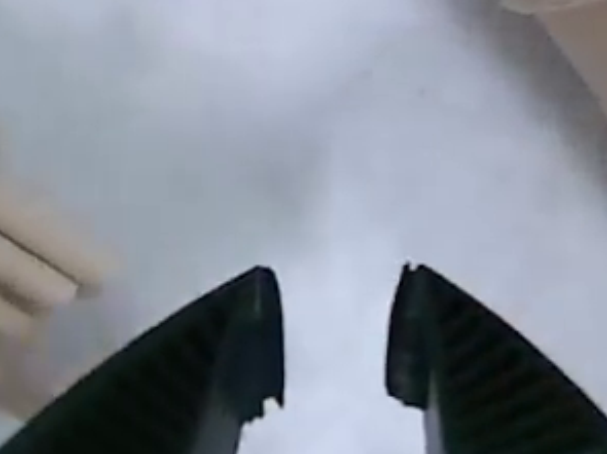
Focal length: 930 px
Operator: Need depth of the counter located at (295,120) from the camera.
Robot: 0.161 meters
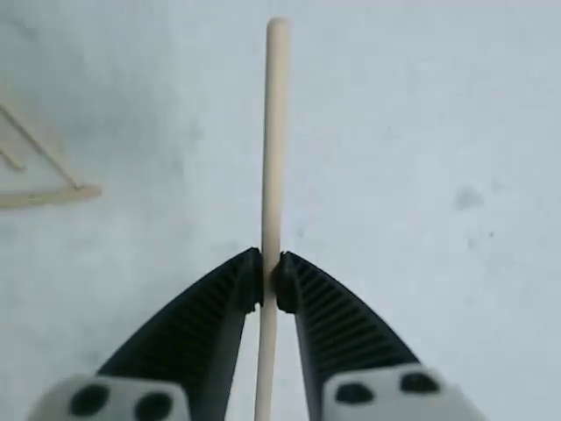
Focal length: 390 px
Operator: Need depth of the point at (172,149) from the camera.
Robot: 0.209 meters
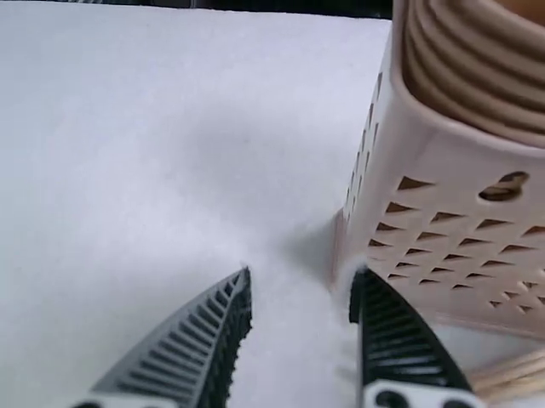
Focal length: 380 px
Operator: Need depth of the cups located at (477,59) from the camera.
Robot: 0.092 meters
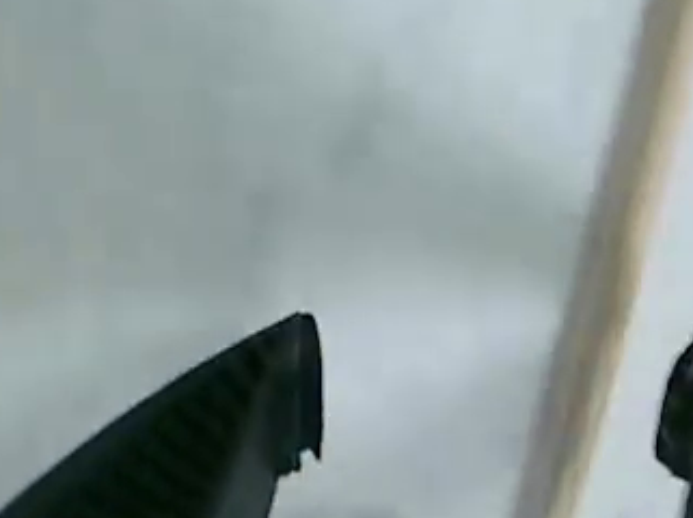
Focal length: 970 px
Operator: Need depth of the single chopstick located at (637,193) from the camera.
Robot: 0.159 meters
